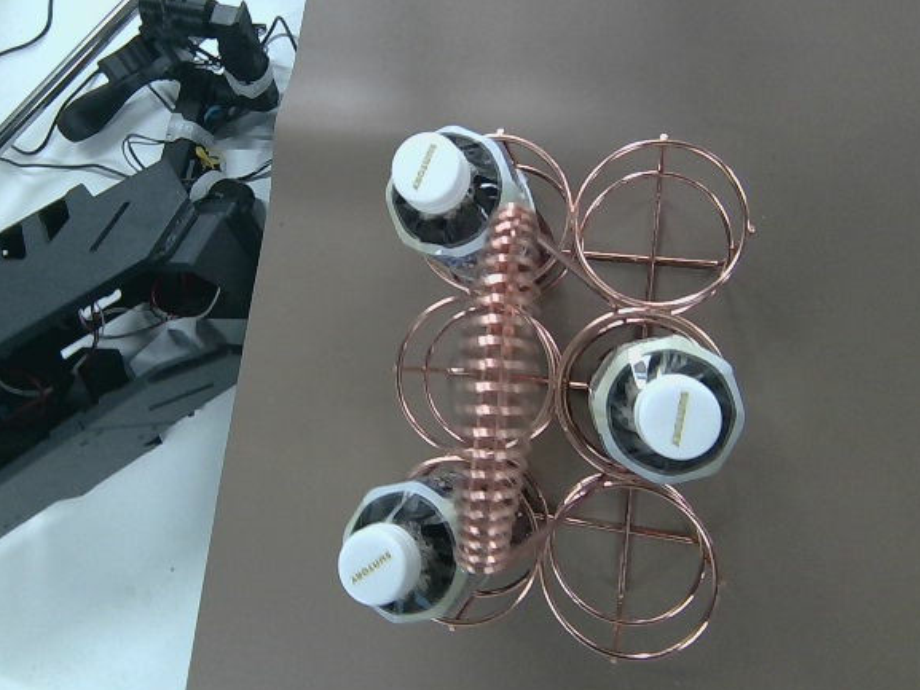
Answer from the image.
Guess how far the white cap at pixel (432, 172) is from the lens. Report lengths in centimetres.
~30.2 cm
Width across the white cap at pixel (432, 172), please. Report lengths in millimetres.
~33 mm
